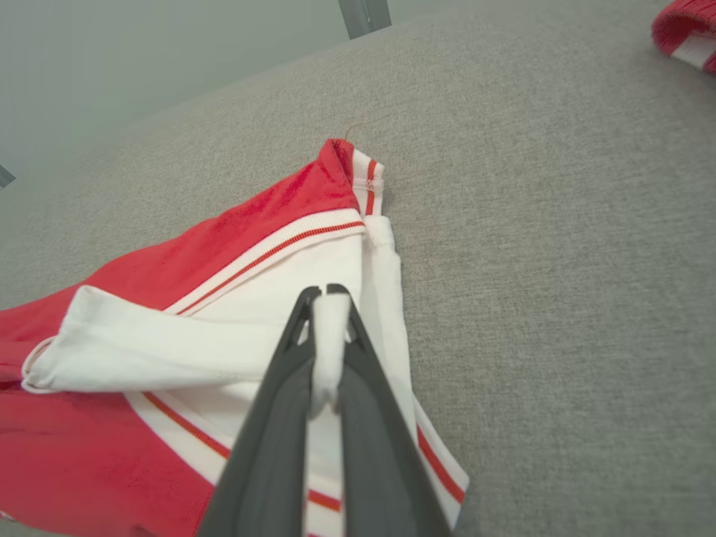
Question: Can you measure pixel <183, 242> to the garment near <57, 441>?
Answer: About 11.8 cm apart.

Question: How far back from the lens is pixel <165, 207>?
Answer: 25.5 cm, roughly.

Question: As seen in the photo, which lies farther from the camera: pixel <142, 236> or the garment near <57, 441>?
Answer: Pixel <142, 236>, I'd say.

